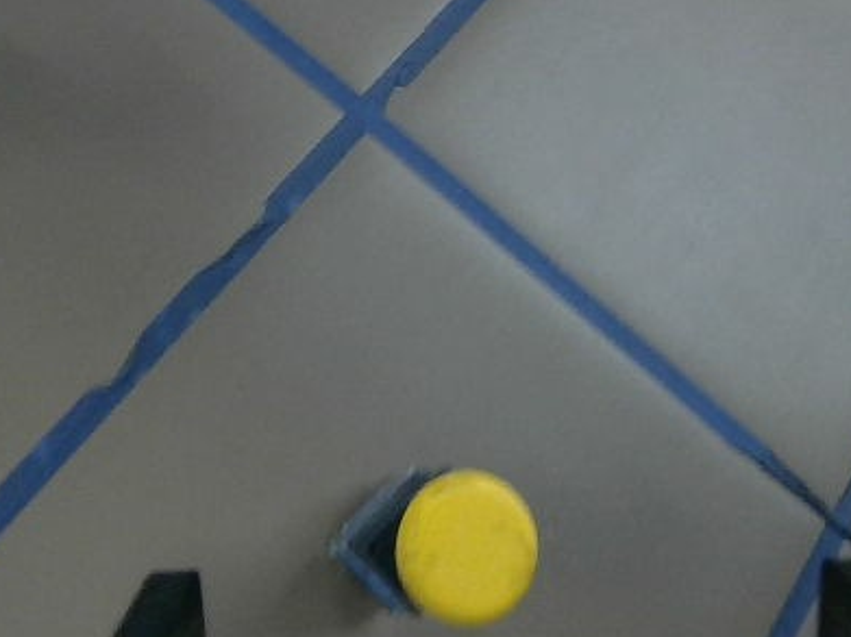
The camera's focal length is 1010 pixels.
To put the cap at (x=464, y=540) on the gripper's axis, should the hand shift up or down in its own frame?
down
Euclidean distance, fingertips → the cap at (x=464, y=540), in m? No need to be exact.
0.11 m
